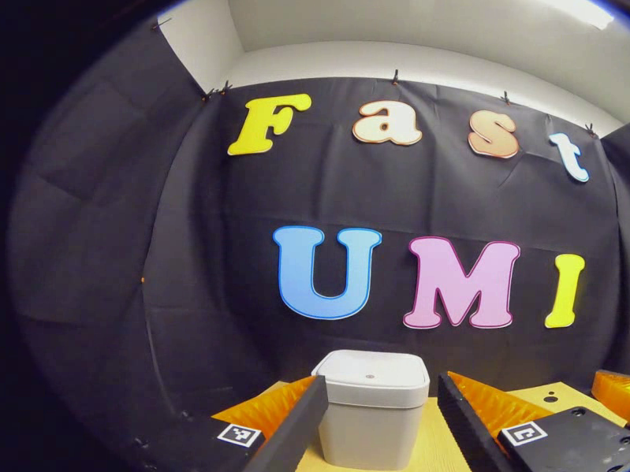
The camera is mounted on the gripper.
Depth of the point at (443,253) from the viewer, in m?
roughly 0.661 m
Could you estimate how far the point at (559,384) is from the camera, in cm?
roughly 45.7 cm
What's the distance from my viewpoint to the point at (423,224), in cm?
roughly 69.2 cm
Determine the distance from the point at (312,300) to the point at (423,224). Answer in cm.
roughly 42.9 cm
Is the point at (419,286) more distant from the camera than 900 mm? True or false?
false
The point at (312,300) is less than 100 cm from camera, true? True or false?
true
